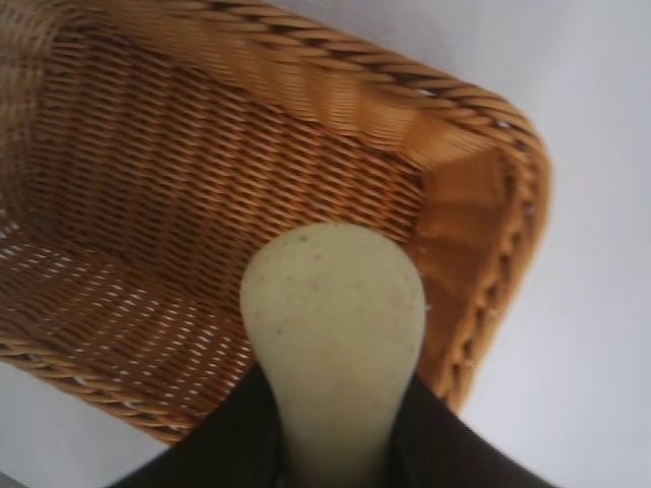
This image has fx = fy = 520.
Can you tell how far the spot at (493, 161) is from the camera? A rough figure will do. Reply in plain English. -> Its depth is about 20 cm.
What's the depth of the spot at (589, 373) in this frame? A rough figure will do. Reply in plain English. -> Looks like 27 cm.
camera to the spot at (580, 35) distance pls
A rough figure will do. Reply in plain English. -> Looks like 25 cm.
distance from the spot at (565, 49) to the spot at (589, 373)? A rough figure will do. Reply in plain English. -> Around 16 cm, point to point.
Hey, which is nearer the camera, the spot at (78, 378) or the spot at (305, 429)? Reply in plain English. -> The spot at (305, 429).
What's the camera's distance to the spot at (545, 130)? A rough figure will do. Reply in plain English. -> The camera is 26 cm from the spot at (545, 130).
From this vantage point, how far off is the spot at (565, 49)? A rough figure will do. Reply in plain English. -> Depth: 26 cm.
how far between the spot at (305, 429) and the spot at (78, 378)
A rough figure will do. Reply in plain English. -> Roughly 19 cm.
